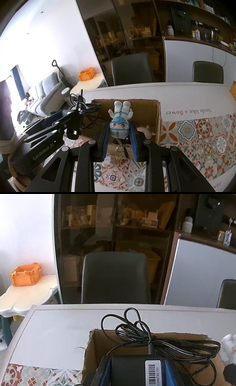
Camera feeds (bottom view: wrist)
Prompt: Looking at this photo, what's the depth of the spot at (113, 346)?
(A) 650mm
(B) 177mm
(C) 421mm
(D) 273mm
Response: D

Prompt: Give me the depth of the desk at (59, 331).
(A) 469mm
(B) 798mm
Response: A

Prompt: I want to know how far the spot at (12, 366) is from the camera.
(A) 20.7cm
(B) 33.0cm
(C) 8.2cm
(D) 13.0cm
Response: B

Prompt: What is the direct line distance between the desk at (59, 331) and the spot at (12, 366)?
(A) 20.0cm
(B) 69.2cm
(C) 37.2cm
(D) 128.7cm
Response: A

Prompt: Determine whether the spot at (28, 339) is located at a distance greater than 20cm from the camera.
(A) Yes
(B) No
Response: A

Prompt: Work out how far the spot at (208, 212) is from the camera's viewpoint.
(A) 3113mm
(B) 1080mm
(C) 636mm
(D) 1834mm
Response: B

